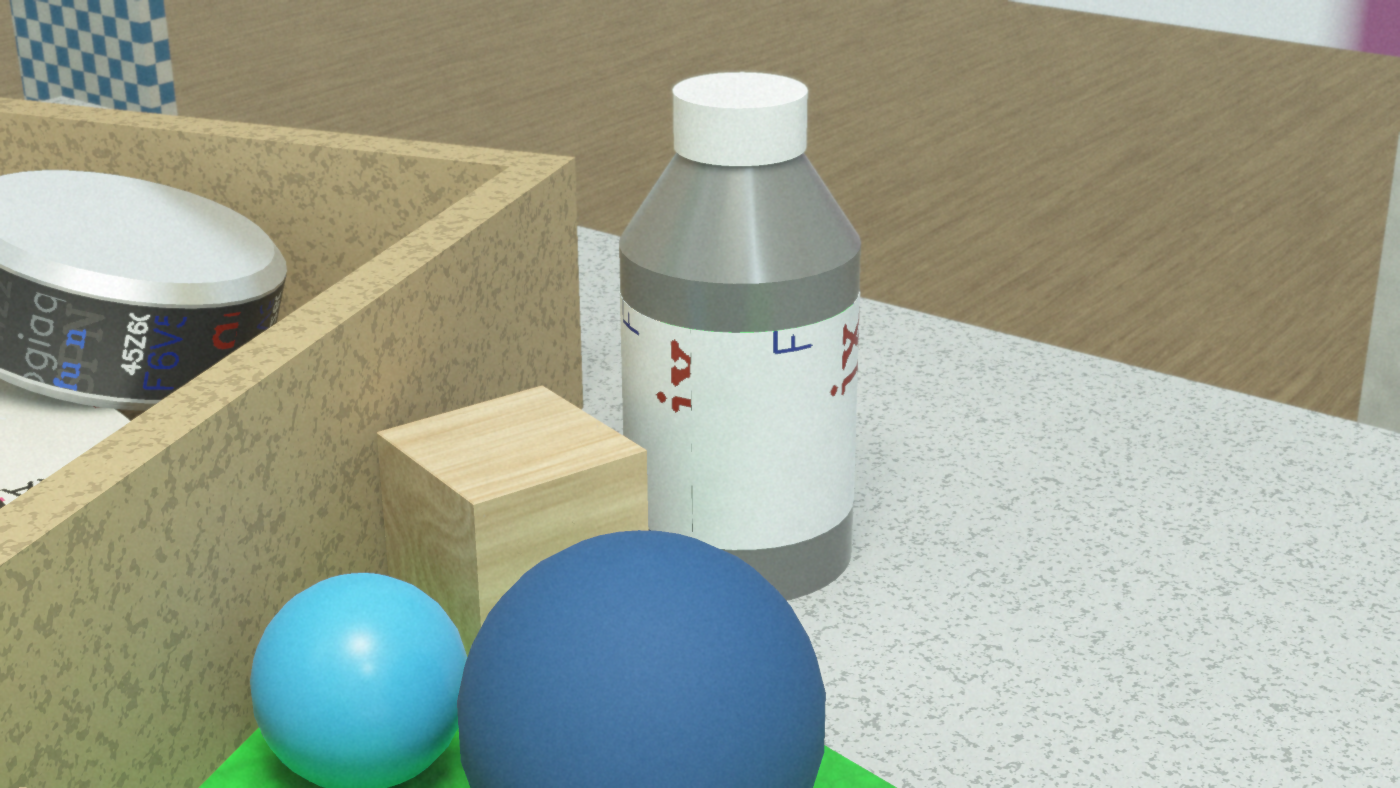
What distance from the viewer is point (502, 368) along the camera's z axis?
0.499m

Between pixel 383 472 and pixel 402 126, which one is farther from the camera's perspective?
pixel 402 126

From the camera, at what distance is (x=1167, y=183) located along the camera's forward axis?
3771mm

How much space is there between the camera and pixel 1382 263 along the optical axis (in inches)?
91.55

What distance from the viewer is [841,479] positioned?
1.493 ft

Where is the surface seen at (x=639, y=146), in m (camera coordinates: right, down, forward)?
(-0.126, -0.515, 4.018)

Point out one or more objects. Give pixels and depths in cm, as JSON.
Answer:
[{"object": "bottle", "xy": [745, 336], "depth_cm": 42.6}, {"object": "block", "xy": [501, 496], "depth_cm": 40.8}]

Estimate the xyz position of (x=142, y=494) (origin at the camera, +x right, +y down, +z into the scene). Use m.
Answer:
(-0.103, 0.018, 0.355)

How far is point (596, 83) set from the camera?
4.477 meters

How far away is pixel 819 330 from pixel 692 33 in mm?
4573

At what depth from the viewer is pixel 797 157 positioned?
43.2cm

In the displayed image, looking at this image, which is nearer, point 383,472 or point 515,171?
point 383,472

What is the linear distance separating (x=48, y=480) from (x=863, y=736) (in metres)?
0.171

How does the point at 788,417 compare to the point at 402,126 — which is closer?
the point at 788,417

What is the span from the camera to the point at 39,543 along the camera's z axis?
1.079 ft

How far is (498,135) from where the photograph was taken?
13.442ft

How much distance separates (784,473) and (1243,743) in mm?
115

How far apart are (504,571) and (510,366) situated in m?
0.100
